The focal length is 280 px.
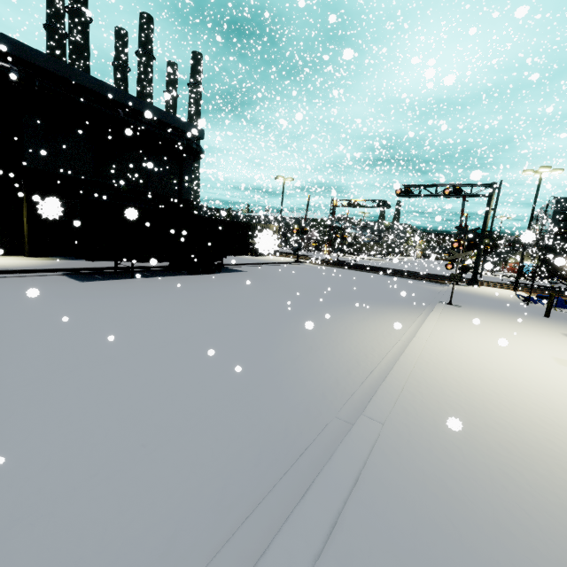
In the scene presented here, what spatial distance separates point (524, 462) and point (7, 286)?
49.4 ft

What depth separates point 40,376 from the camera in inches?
194

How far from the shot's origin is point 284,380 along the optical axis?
563cm

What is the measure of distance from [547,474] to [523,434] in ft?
2.77

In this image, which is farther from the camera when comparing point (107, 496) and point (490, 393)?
point (490, 393)

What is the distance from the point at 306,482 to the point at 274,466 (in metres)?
0.47

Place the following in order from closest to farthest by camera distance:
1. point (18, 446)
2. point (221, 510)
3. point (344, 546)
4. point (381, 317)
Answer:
point (344, 546)
point (221, 510)
point (18, 446)
point (381, 317)

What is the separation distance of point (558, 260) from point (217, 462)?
672 centimetres

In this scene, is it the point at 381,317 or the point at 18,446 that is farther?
the point at 381,317

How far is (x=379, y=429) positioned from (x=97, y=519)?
335cm

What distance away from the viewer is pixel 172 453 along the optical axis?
353cm

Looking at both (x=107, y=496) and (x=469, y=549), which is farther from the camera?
(x=107, y=496)

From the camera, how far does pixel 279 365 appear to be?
20.6 ft

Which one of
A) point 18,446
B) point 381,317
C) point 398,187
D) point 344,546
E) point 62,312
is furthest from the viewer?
point 381,317

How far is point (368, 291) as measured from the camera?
1778cm

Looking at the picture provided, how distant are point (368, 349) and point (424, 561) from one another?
5625 mm

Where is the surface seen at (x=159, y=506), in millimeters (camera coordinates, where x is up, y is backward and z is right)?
(-2237, -2846, -1249)

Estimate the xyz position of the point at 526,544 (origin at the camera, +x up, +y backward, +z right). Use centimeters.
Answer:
(-237, -258, 221)

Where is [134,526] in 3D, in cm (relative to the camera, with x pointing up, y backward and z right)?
(-226, -263, -139)

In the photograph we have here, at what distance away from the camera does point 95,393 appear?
180 inches

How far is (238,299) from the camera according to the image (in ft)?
40.2

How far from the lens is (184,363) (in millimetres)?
5902

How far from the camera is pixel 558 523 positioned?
9.23 ft
